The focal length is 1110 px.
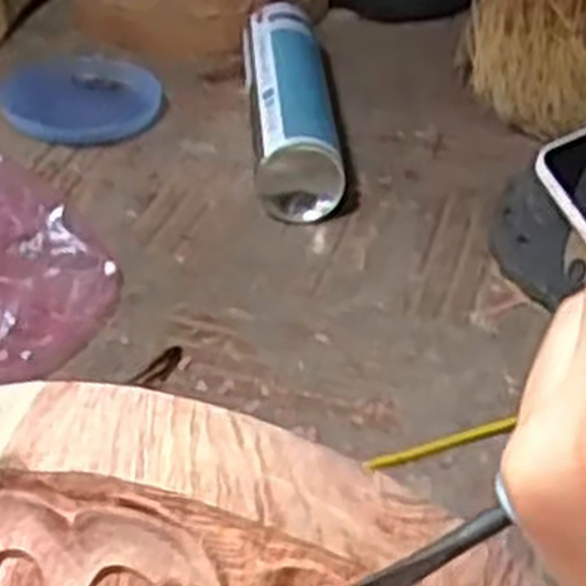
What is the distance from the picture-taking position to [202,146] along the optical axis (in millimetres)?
869

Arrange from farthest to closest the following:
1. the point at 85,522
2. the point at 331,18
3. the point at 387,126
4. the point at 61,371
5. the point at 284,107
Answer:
the point at 331,18 → the point at 387,126 → the point at 284,107 → the point at 61,371 → the point at 85,522

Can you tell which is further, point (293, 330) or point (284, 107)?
point (284, 107)

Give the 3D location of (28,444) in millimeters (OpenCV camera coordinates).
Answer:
(-65, 37, 268)

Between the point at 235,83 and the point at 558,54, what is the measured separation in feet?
0.89

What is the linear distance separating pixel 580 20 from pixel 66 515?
2.491 feet

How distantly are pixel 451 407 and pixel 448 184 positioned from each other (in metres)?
0.26

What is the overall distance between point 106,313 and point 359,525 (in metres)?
0.48

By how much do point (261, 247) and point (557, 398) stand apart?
1.996ft

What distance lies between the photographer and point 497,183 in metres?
0.89

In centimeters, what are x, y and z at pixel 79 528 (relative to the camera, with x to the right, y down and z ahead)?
(-5.0, 5.5, 25.3)

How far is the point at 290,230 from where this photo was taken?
803 mm

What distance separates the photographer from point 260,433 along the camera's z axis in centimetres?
26.5

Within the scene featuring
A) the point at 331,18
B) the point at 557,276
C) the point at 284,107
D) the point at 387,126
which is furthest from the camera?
the point at 331,18

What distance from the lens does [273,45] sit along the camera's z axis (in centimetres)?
89.2

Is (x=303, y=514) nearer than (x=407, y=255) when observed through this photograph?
Yes

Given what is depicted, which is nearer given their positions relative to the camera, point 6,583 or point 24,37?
point 6,583

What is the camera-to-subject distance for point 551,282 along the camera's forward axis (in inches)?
28.91

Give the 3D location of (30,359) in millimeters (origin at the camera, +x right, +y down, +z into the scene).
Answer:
(-156, 39, 650)

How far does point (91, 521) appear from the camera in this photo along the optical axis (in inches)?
9.96

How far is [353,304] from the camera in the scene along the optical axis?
0.74m

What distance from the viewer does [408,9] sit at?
3.579 ft

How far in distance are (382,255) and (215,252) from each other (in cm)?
11.6
